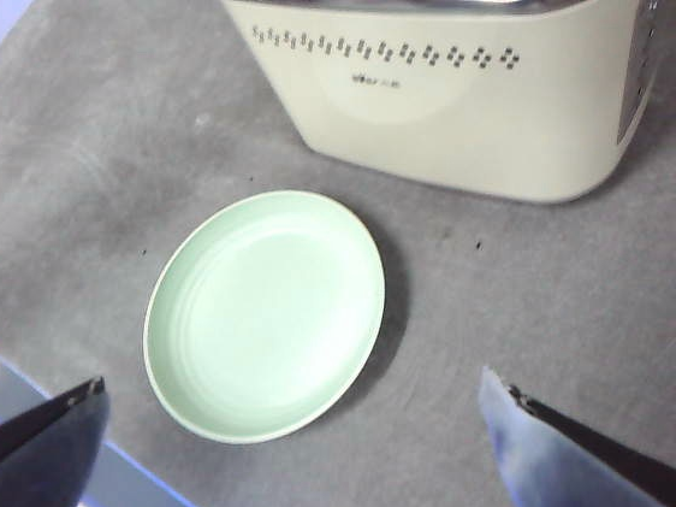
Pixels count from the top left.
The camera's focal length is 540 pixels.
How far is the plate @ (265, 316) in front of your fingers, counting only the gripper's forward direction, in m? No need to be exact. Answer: 0.27 metres
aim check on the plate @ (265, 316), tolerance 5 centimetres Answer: no
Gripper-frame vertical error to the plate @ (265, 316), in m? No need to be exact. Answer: down: 0.10 metres
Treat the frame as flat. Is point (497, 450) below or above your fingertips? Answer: below
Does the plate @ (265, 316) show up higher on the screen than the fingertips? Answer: yes
